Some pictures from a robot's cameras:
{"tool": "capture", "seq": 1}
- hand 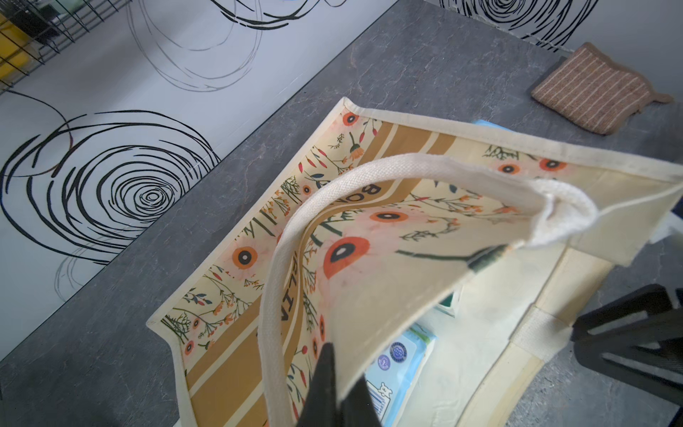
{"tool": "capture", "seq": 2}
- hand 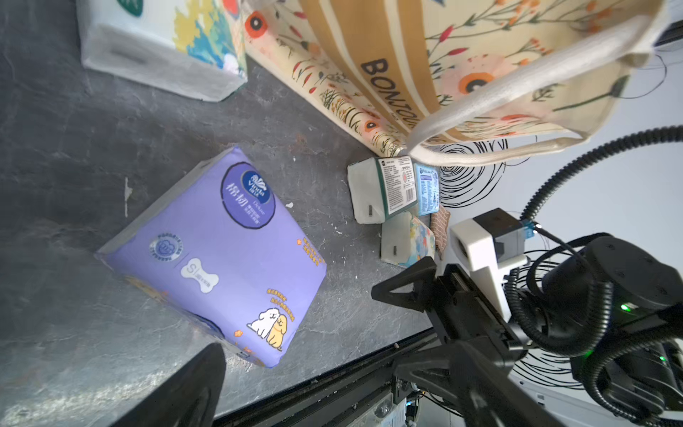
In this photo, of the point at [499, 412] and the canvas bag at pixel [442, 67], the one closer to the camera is the point at [499, 412].
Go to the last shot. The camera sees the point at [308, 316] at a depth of 29cm.
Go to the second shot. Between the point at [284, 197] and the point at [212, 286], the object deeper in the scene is the point at [284, 197].
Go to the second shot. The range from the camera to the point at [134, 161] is 17cm.
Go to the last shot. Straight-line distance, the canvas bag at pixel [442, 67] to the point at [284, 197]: 20cm.
